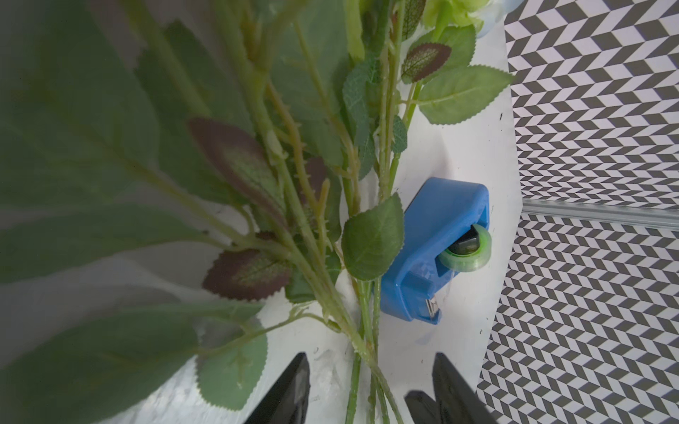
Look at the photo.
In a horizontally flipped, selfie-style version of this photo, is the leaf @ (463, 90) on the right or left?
left
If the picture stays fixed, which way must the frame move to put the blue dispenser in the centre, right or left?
right
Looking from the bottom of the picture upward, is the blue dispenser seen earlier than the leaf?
yes
